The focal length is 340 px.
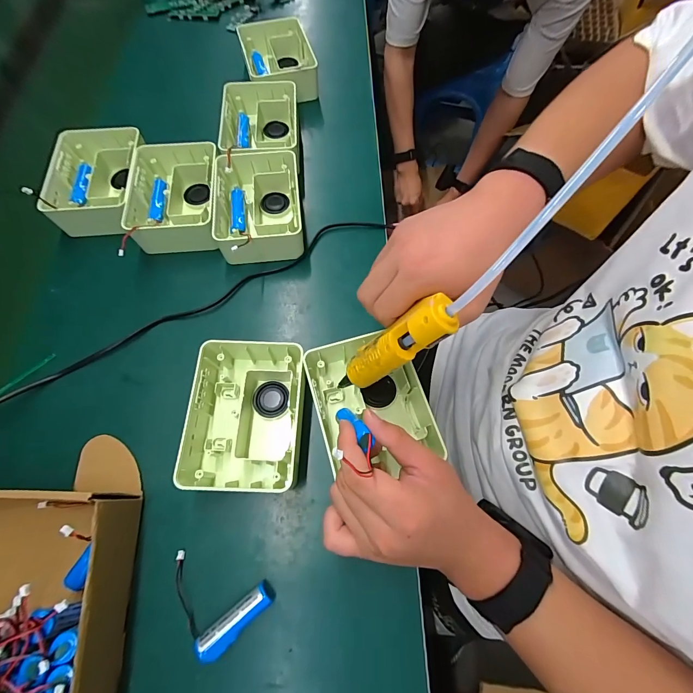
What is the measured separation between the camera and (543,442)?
309mm

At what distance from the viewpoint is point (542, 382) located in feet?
1.086

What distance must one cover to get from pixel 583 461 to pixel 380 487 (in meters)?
0.178

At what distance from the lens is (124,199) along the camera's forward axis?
42.4 cm

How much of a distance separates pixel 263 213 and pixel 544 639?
0.533 metres

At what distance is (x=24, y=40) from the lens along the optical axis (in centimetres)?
85.4

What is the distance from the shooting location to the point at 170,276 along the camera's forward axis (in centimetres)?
45.1

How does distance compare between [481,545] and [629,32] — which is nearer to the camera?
[481,545]

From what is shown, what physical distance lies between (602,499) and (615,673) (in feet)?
0.398

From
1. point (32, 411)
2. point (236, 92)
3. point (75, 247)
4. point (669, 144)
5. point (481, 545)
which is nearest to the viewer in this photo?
point (481, 545)

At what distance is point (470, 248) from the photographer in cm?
27.3

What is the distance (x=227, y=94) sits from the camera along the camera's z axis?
0.503 m

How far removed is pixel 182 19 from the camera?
0.653m

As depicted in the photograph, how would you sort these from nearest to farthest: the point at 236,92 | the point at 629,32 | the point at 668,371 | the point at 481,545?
the point at 668,371 → the point at 481,545 → the point at 236,92 → the point at 629,32

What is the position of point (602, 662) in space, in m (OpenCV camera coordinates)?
(0.193, 0.238, 0.260)

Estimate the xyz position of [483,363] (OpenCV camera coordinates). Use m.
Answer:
(0.172, 0.021, 0.432)

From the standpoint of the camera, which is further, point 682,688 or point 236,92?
point 236,92

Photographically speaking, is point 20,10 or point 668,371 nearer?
point 668,371

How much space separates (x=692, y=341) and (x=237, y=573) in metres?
0.398

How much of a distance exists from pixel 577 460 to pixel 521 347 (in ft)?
0.428

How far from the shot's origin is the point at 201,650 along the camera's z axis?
10.94 inches

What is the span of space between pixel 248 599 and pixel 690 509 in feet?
1.088

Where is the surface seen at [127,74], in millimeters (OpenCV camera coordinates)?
(-481, -598, 758)
